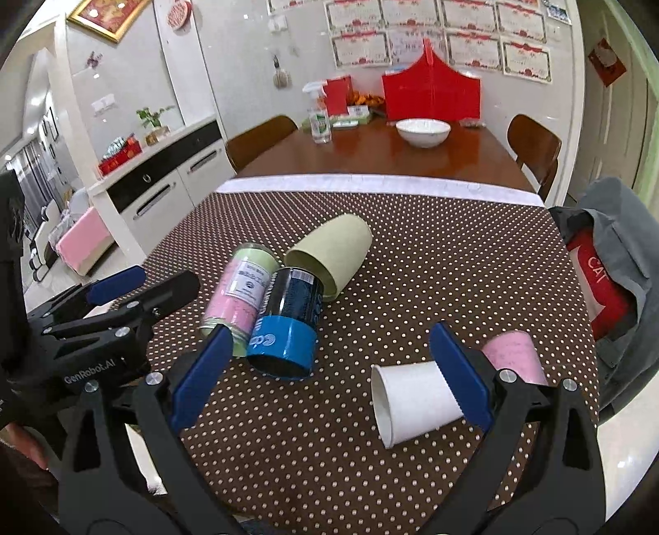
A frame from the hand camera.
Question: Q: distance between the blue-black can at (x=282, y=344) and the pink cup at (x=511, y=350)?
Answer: About 20.1 cm

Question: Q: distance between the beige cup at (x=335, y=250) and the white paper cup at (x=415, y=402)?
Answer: About 17.8 cm

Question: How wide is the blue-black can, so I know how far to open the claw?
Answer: About 5.7 cm

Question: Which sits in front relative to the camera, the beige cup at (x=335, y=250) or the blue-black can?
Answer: The blue-black can

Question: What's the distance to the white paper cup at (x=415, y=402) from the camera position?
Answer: About 14.9 cm

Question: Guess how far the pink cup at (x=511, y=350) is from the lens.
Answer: About 16.6 cm

